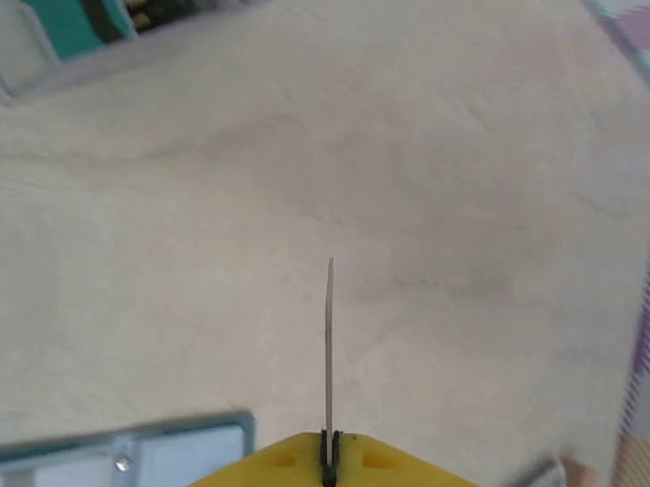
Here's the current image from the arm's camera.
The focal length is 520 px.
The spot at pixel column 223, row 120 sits 30.1 cm from the camera.
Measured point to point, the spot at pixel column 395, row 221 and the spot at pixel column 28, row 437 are 26.8 cm apart.
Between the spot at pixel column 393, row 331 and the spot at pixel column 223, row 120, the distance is 19.7 cm.
